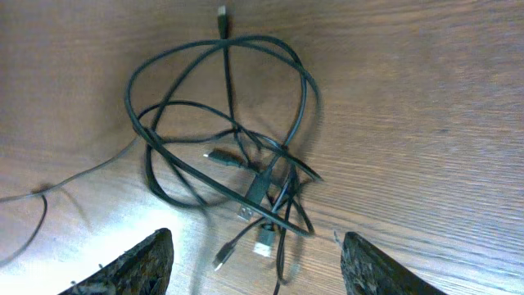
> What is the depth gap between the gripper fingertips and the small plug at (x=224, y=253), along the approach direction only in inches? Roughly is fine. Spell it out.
Five inches.
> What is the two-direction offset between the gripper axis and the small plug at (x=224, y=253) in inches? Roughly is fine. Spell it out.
Left one inch and down five inches.
